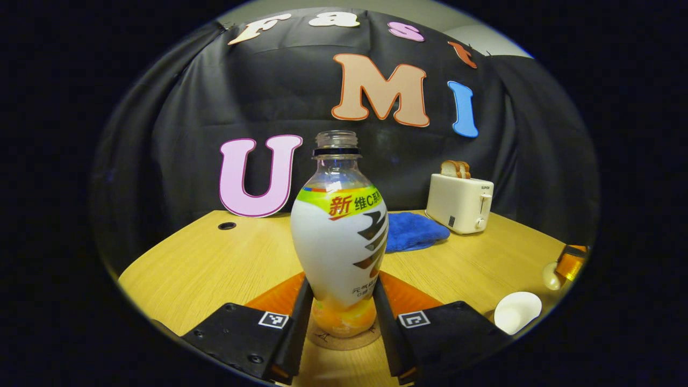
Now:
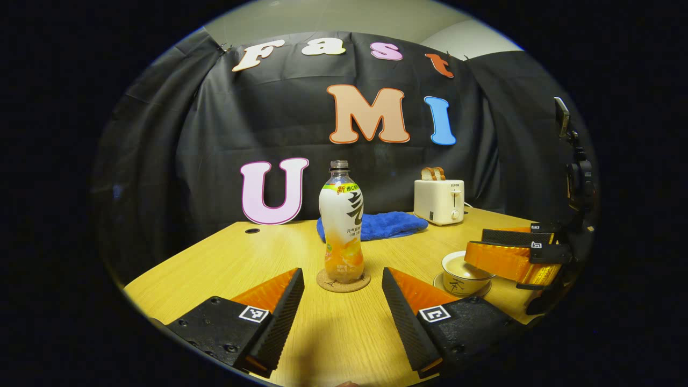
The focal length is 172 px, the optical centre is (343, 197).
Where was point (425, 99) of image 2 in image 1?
[449, 83]
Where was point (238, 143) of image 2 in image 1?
[221, 117]
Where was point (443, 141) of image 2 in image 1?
[465, 132]
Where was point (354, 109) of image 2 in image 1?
[366, 82]
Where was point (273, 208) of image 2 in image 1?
[256, 196]
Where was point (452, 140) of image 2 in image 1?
[475, 132]
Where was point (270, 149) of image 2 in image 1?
[257, 124]
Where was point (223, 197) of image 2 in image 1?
[198, 181]
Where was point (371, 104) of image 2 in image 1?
[386, 78]
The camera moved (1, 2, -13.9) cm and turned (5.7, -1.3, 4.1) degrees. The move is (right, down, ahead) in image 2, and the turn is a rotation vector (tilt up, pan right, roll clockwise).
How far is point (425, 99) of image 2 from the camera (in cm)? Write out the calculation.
Same point in image 1: (449, 83)
Lens distortion: too large to triangulate
Depth by eye ≈ 63.8 cm
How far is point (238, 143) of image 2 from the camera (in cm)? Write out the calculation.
Same point in image 1: (221, 117)
Lens distortion: too large to triangulate
Depth by eye ≈ 59.6 cm
